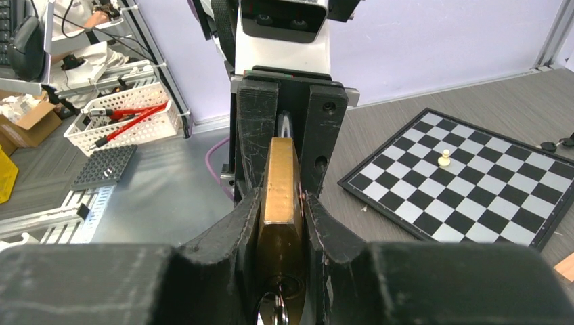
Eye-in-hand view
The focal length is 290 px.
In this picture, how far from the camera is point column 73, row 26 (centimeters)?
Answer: 62.2 centimetres.
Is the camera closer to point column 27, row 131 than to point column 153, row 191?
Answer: No.
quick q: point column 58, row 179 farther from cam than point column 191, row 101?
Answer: Yes.
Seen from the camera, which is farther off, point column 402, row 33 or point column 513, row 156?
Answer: Point column 402, row 33.
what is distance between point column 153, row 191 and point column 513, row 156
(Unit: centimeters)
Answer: 75.8 centimetres.
